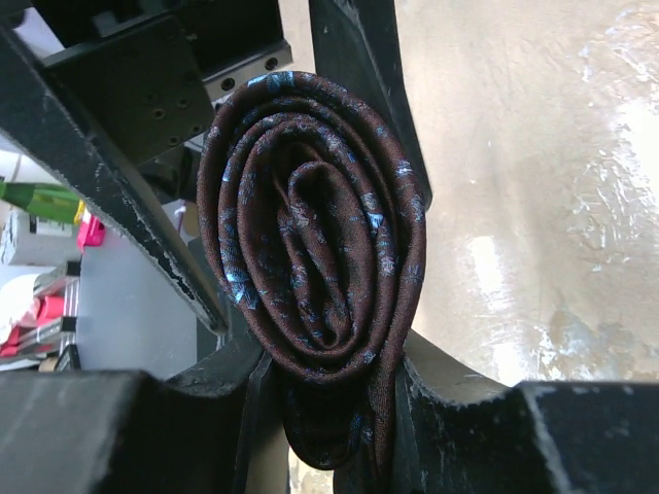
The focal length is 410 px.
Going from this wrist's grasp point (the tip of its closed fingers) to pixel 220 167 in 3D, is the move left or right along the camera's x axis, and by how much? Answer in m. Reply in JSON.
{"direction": "left", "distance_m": 0.027}

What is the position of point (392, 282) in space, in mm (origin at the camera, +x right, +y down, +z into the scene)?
(12, 6, 90)

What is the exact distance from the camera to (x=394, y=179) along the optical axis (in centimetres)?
9.3

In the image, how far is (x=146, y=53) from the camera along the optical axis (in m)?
0.127

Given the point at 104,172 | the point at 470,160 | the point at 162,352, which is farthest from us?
the point at 162,352

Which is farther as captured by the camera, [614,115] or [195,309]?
[614,115]

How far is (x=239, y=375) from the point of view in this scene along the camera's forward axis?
3.00 inches

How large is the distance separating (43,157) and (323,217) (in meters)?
0.070

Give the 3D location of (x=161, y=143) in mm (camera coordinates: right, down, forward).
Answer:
(-69, -43, 156)

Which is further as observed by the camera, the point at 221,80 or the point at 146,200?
the point at 221,80

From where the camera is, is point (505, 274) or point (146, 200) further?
point (505, 274)

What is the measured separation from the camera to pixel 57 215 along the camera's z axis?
2.458 ft

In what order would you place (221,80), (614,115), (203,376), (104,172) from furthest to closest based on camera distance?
(614,115)
(221,80)
(104,172)
(203,376)

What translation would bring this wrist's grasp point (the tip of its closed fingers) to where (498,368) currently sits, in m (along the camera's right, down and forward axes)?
(0.114, 0.063, 0.132)

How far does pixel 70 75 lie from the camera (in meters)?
0.119

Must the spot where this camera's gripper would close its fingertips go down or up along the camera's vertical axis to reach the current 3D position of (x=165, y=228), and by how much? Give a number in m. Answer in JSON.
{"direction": "up", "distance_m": 0.025}

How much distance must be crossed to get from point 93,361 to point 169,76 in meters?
0.700

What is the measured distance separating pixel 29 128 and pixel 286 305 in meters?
0.074

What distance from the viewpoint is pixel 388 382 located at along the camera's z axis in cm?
8.7

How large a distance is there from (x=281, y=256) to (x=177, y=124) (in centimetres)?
9.2

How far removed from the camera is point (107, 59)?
0.121 metres

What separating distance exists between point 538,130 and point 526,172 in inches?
1.24

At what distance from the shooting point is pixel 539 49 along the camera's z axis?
0.299m

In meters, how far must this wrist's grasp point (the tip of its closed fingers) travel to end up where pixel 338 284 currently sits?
0.057

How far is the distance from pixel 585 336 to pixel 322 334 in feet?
0.747

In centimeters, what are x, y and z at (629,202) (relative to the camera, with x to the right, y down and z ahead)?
(18.1, -3.2, 24.8)

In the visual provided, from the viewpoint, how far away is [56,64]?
0.114m
